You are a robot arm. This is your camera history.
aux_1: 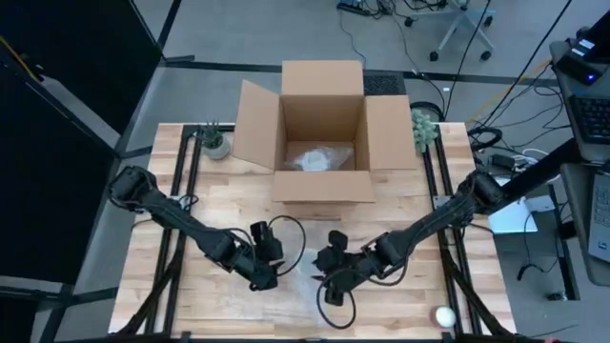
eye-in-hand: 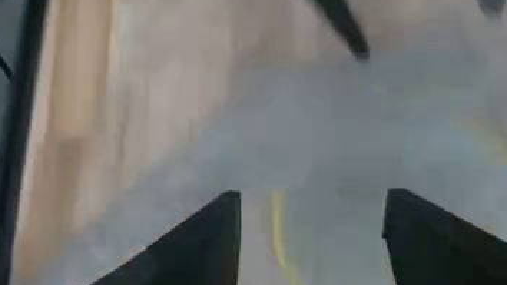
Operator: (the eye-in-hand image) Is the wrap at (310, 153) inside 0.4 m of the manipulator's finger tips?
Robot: yep
